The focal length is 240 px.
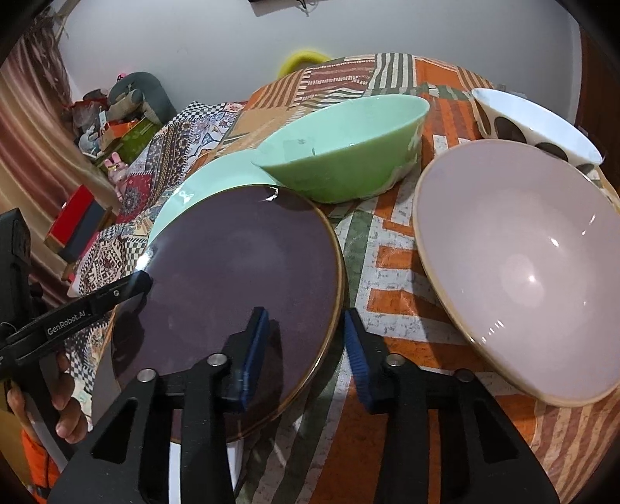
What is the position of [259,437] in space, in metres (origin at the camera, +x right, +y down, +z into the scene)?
(-0.025, 0.103, 0.107)

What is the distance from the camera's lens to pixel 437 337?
97 mm

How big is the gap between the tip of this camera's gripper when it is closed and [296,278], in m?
0.026

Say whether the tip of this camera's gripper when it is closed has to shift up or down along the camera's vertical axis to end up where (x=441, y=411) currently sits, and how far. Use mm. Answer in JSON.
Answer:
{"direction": "down", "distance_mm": 19}

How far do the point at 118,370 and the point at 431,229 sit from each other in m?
0.220

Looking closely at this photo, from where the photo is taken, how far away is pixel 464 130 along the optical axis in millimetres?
166

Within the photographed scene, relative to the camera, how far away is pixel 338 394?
0.350 ft

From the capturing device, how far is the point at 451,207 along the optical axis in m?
0.103

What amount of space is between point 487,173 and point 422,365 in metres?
0.115

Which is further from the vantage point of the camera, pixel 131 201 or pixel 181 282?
pixel 131 201

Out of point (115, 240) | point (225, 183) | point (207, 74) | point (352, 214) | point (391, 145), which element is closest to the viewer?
point (391, 145)

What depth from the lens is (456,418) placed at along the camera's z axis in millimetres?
51

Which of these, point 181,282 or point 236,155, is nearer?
point 181,282

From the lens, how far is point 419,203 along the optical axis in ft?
0.316

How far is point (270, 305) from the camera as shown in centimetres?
13.6

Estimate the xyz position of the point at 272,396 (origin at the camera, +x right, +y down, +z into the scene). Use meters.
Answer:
(-0.014, 0.065, 0.098)

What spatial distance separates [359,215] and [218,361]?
0.369 ft

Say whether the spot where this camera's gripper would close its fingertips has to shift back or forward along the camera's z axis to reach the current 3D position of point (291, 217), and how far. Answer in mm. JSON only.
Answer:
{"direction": "forward", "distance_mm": 28}

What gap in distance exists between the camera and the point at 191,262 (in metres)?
0.184

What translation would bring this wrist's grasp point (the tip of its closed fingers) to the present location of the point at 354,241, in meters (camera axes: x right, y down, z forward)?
(0.028, -0.046, 0.006)

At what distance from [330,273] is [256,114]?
536 mm

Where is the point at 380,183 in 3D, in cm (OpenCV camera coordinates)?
(4.7, -4.5, 13.7)

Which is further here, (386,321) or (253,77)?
(253,77)

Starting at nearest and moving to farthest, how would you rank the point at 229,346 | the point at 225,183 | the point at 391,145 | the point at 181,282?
the point at 229,346 < the point at 391,145 < the point at 181,282 < the point at 225,183

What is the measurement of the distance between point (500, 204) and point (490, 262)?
3.7 centimetres

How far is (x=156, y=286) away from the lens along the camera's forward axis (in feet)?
0.589

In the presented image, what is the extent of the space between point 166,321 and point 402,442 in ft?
0.572
